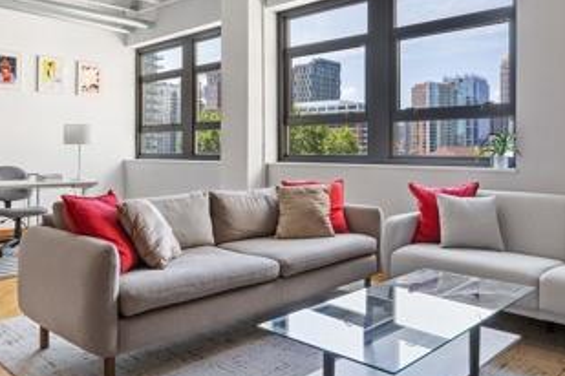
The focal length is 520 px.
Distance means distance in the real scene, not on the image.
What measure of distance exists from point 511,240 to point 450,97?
54.6 inches

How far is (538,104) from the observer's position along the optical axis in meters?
3.50

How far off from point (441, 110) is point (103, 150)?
15.8 ft

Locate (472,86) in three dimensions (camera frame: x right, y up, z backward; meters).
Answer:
(1.53, 0.82, -4.03)

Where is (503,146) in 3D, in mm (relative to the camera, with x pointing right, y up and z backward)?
(1628, 307, -3691)

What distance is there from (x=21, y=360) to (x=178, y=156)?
14.3 ft

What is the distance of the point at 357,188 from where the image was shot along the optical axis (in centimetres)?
474

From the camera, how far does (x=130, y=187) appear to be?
742cm

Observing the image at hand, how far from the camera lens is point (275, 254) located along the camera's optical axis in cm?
315

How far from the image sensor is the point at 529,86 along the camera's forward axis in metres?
3.54

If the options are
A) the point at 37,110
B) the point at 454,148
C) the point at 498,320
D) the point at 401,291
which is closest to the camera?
the point at 401,291

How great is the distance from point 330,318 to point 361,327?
0.16 meters

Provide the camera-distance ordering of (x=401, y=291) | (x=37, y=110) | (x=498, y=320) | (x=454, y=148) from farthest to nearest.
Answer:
(x=37, y=110) → (x=454, y=148) → (x=498, y=320) → (x=401, y=291)

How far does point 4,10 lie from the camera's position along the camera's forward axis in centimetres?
614

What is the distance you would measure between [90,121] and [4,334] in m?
4.40

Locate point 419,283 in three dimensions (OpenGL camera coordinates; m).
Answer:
(0.71, -0.49, -2.65)

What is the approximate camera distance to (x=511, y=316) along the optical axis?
329 centimetres

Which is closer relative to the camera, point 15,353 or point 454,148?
point 15,353

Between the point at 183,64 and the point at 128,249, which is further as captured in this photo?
the point at 183,64

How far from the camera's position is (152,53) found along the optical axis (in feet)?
24.1

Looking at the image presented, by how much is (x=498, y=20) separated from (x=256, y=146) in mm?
2627

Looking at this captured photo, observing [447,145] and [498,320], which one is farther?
[447,145]

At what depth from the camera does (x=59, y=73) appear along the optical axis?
6.68 m
